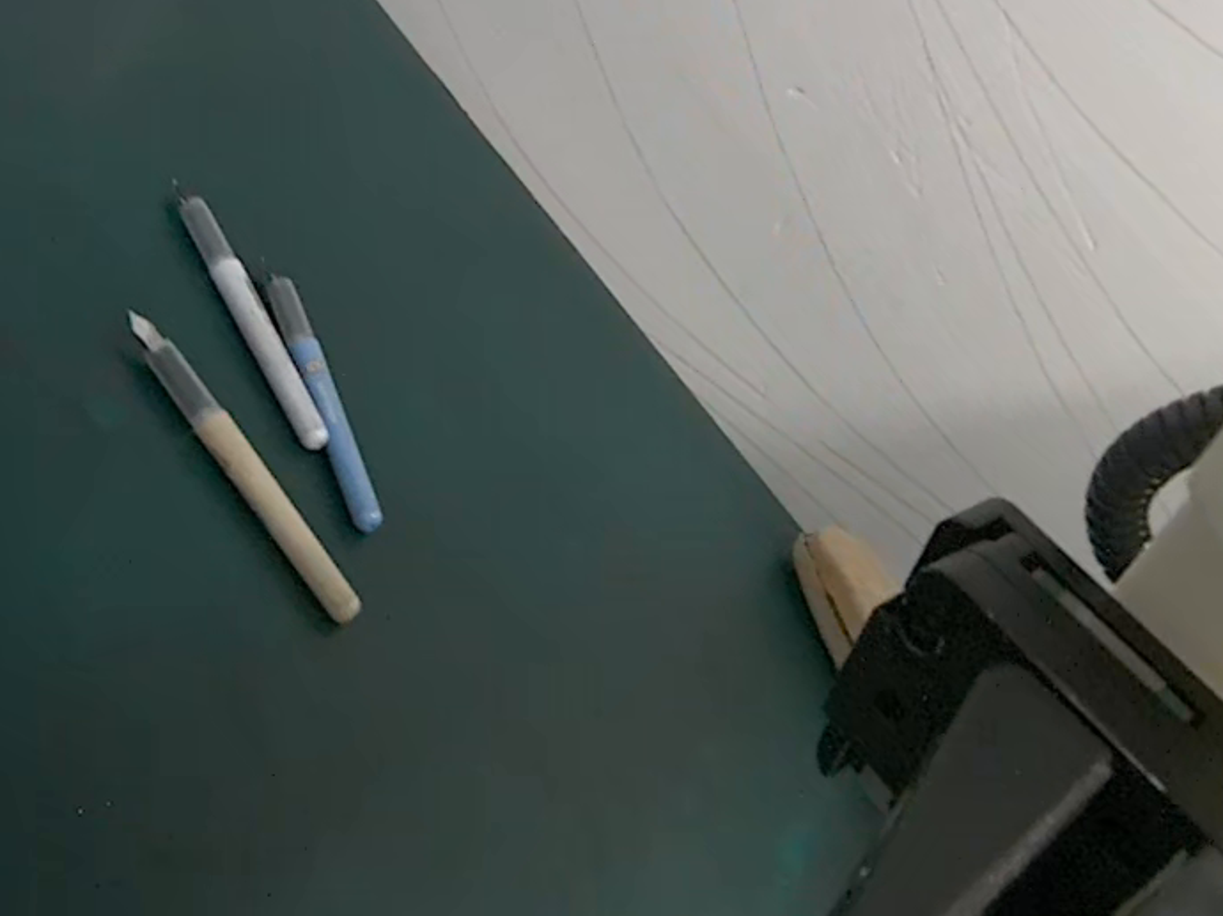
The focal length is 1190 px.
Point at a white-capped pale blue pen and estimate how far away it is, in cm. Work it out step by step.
Location: (204, 232)
Edge pixels: (185, 195), (320, 447)
Apparent span = sqrt((320 - 185)^2 + (447 - 195)^2) = 286 px
Real span: about 11.4 cm
Distance = focal length * real span / apparent span = 1190 * 11.4 / 286 = 47.4 cm
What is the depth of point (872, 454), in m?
0.755
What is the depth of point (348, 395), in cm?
48.3
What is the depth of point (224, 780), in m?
0.335
